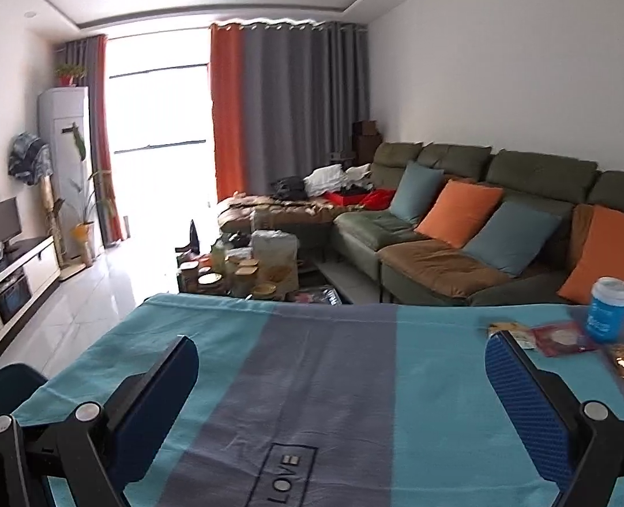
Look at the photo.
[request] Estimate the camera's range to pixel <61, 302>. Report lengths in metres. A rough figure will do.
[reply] 2.2 metres
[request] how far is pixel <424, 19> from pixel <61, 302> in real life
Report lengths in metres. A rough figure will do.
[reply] 3.8 metres
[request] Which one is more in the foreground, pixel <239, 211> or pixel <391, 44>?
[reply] pixel <239, 211>
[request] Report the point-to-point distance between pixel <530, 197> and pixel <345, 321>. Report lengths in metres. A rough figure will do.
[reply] 1.6 metres
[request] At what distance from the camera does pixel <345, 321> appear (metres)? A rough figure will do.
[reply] 0.5 metres
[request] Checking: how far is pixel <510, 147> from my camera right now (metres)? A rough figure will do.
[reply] 1.9 metres
